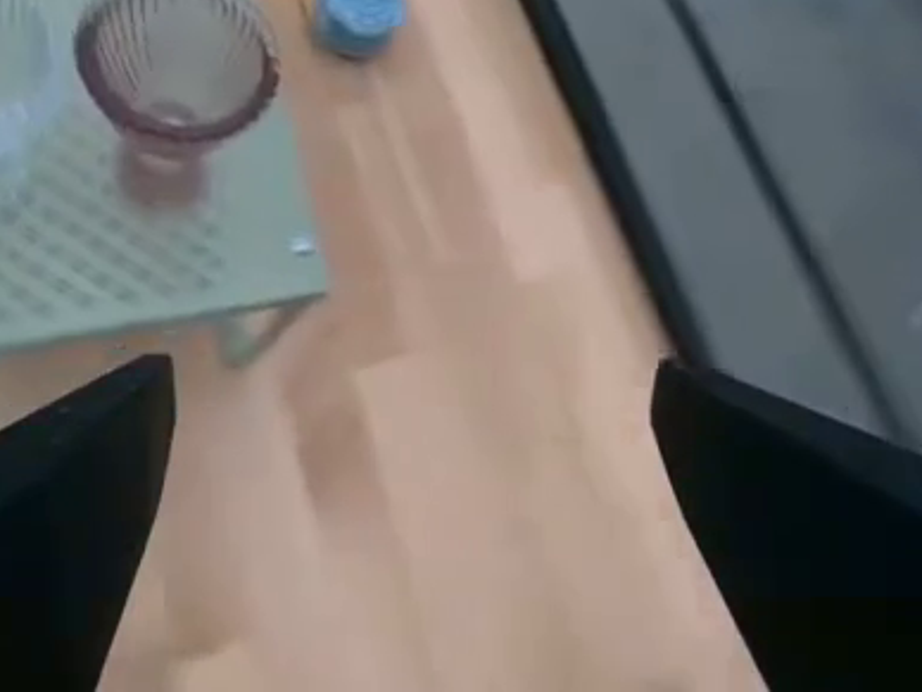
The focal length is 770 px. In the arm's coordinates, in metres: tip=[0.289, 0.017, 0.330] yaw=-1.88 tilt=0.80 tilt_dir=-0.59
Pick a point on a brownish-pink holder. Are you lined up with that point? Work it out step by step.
Brownish-pink holder: at (177, 63)
Spot straight below the gripper: (191, 538)
Offset right in the image ~ -0.038 m
Offset up in the image ~ 0.145 m
Image right, in the arm's axes = (cos(yaw), sin(yaw)) = (cos(-1.88), sin(-1.88)) = (-0.304, -0.953)
Image up, in the arm's axes = (-sin(yaw), cos(yaw)) = (0.953, -0.304)
Move = offset right * image right + offset up * image up = -0.038 * (-0.304, -0.953) + 0.145 * (0.953, -0.304) = (0.150, -0.008) m
Target = tip + move = (0.289, 0.017) + (0.150, -0.008) = (0.439, 0.009) m
Distance to move = sqrt(0.150**2 + (-0.008)**2) = 0.150 m
Lined up (within 0.02 m)? 0.150 >= 0.02, so no
